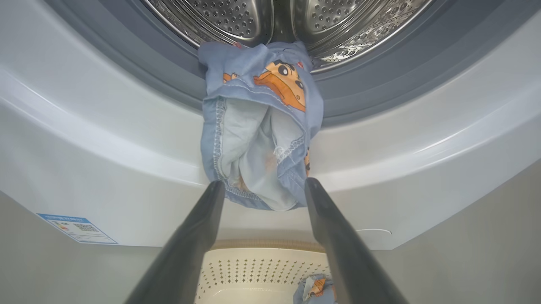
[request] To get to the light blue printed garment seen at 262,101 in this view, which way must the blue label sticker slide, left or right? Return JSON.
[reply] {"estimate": "right"}
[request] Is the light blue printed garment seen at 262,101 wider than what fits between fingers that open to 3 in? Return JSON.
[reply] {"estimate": true}
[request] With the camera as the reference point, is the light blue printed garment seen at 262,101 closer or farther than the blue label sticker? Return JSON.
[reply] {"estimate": "closer"}
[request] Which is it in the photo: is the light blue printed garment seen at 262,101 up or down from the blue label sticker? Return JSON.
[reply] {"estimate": "up"}
